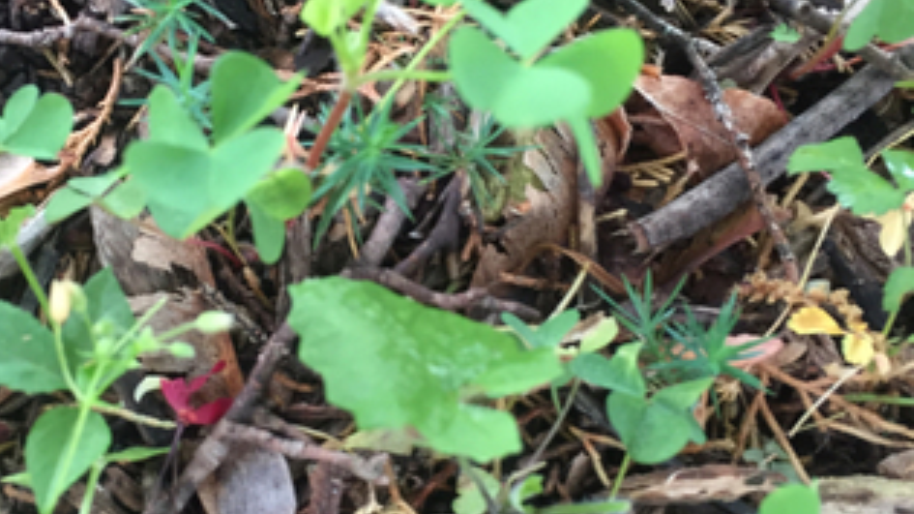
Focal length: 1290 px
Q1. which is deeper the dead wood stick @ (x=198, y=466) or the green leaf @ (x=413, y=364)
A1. dead wood stick

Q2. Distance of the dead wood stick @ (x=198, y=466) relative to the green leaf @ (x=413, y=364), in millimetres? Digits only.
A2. 60

